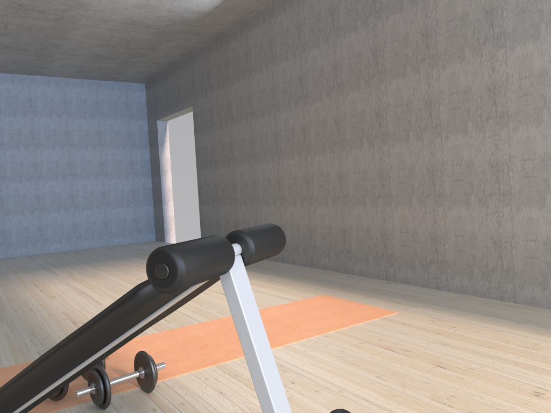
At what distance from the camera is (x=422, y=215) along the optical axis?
3.62 m

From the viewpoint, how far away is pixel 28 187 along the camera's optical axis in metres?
7.35

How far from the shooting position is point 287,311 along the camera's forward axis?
3.18 meters

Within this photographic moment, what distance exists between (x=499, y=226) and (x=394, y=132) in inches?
43.7

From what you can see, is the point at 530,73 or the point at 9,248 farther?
the point at 9,248

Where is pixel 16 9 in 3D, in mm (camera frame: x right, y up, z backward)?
(-2609, 1984, -4814)

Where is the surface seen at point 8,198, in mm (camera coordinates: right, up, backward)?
(-4024, 118, -7201)

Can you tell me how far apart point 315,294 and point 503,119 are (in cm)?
178

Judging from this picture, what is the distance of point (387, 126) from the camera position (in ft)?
12.6

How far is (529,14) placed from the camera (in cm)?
286

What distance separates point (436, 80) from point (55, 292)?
3664 millimetres

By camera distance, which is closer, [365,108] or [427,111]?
[427,111]

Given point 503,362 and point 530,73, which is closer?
point 503,362

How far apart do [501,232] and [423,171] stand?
2.42ft

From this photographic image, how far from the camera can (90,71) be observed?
24.1ft

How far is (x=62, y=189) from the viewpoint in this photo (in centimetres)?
762

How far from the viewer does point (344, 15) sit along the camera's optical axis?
4165 mm

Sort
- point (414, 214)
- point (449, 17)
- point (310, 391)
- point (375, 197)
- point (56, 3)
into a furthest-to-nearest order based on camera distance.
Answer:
point (56, 3) > point (375, 197) > point (414, 214) > point (449, 17) > point (310, 391)

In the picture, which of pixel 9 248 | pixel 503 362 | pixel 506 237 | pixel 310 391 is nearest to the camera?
pixel 310 391

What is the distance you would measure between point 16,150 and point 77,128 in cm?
96

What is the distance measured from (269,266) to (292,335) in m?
2.38

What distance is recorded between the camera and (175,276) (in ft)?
2.62

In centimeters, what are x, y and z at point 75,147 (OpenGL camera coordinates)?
(-324, 95, -772)
